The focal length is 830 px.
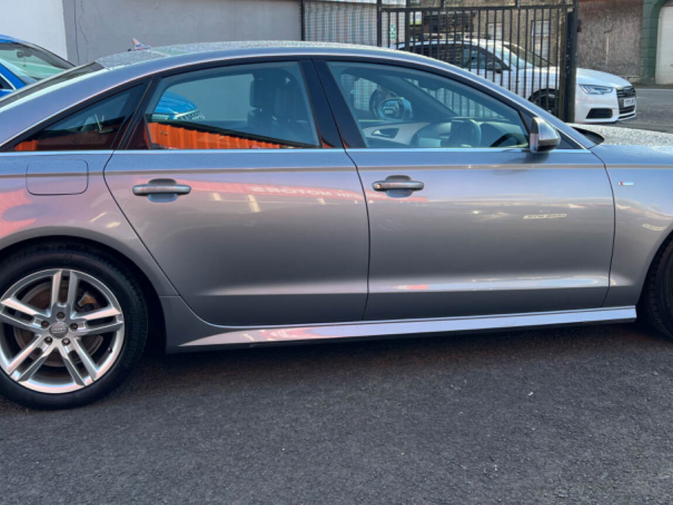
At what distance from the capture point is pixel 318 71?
3830 millimetres

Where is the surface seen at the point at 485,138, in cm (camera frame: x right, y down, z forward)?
(72, -55, 400)

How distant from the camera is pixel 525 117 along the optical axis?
398 cm

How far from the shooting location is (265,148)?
145 inches

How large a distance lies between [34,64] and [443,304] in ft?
19.8

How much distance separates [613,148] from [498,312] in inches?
40.5

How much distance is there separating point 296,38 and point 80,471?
43.3 ft

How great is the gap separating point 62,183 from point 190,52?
2.86 ft

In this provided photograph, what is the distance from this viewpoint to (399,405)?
3.62 metres

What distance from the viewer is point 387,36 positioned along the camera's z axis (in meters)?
14.3

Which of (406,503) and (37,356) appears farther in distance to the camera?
(37,356)

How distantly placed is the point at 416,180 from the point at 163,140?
1141 mm

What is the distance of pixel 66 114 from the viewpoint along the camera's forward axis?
11.6ft

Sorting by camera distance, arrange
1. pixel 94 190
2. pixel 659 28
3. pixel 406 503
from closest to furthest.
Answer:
pixel 406 503 < pixel 94 190 < pixel 659 28

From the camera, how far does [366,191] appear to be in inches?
145

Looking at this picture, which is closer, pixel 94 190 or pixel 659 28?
pixel 94 190

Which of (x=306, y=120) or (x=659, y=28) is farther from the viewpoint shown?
(x=659, y=28)

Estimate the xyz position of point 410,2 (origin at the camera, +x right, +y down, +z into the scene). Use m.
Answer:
(1.05, -3.56, 11.61)

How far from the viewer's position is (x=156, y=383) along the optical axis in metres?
3.86

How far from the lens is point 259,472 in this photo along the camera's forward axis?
3.09 meters

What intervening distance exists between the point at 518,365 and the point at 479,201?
0.84 m

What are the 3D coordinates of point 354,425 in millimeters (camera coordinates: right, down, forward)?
(73, 698, 3447)

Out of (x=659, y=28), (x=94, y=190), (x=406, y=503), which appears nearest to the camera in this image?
(x=406, y=503)
